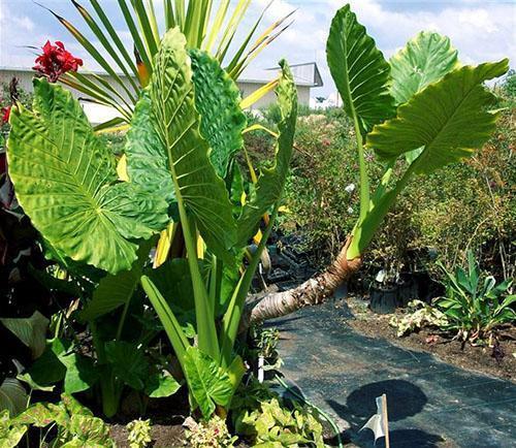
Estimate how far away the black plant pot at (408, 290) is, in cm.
514.1
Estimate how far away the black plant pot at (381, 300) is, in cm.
505.9
